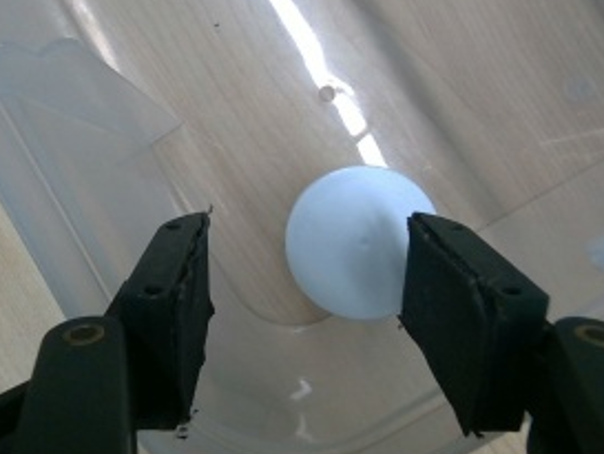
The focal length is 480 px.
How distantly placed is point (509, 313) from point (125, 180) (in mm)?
149

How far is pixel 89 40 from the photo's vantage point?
17.7 centimetres

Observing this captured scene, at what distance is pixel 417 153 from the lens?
0.593 ft

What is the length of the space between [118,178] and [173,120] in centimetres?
3.1

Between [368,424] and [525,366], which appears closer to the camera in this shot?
[525,366]

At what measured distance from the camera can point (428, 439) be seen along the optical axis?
18.5 cm

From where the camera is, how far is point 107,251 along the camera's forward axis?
181 millimetres

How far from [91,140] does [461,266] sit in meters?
0.149

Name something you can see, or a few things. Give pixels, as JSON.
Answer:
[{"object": "white ball", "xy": [352, 244]}]

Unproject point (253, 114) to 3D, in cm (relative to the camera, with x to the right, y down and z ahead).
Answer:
(-1.9, -4.2, 17.9)

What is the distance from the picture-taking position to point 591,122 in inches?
7.15

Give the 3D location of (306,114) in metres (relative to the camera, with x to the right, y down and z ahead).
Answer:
(0.001, -0.042, 0.179)

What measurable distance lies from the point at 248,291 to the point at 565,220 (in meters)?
0.120

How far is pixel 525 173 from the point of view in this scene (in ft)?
0.597

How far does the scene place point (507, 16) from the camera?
179 mm

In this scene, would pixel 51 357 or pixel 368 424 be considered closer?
pixel 51 357

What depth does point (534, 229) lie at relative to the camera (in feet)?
0.600
